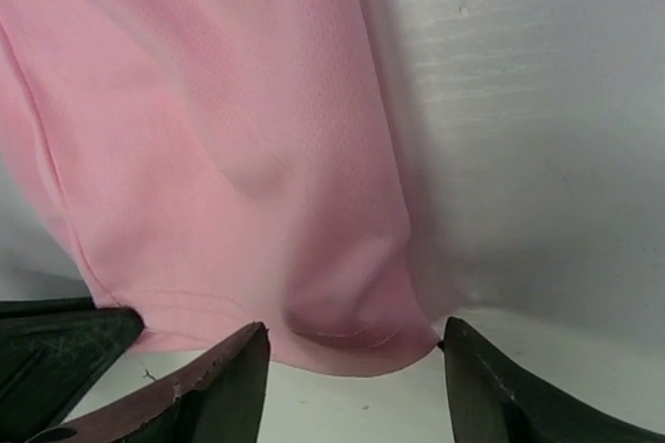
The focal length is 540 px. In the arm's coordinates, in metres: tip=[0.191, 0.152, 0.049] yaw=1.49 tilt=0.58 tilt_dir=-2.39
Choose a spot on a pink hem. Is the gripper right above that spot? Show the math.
Pink hem: pixel (345, 328)
Spot straight below the gripper: (375, 309)
Offset right in the image ≈ -0.009 m
Offset up in the image ≈ -0.008 m
Image right, in the arm's axes = (cos(yaw), sin(yaw)) = (cos(1.49), sin(1.49)) = (0.081, 0.997)
Image up, in the arm's axes = (-sin(yaw), cos(yaw)) = (-0.997, 0.081)
Move = offset right × image right + offset up × image up = -0.009 × (0.081, 0.997) + (-0.008) × (-0.997, 0.081) = (0.007, -0.010) m
Target = tip + move = (0.191, 0.152) + (0.007, -0.010) = (0.198, 0.142) m
Length of the move = √(0.007² + (-0.010)²) = 0.012 m
Lined up (within 0.02 m)? 0.012 < 0.02, so yes
